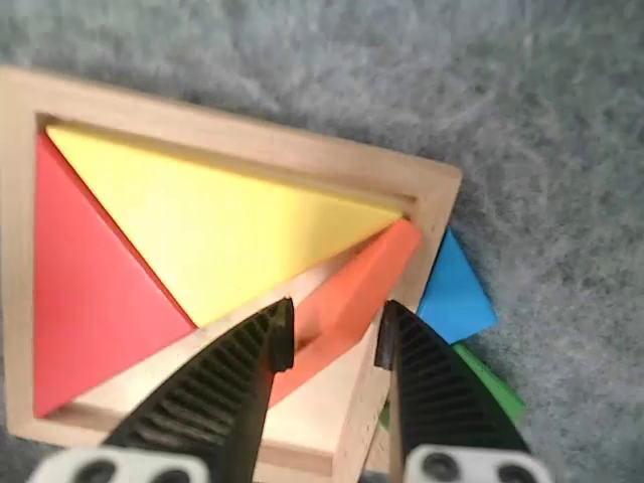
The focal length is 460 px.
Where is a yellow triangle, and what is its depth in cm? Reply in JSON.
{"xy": [222, 233], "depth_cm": 13.1}
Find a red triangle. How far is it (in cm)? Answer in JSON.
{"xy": [106, 314], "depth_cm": 13.8}
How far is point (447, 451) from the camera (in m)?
0.076
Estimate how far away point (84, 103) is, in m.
0.120
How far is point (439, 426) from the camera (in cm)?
8.4
